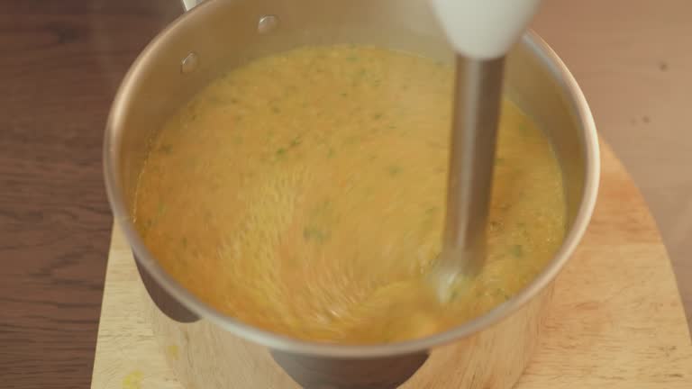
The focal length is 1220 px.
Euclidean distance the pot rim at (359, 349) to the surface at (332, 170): 221 millimeters
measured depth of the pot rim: 573 millimeters
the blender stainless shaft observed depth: 593 millimeters
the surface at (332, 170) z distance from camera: 775 millimeters
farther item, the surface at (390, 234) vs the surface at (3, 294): the surface at (3, 294)
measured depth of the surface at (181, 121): 818 millimeters
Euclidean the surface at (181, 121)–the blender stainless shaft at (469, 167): 285 millimeters
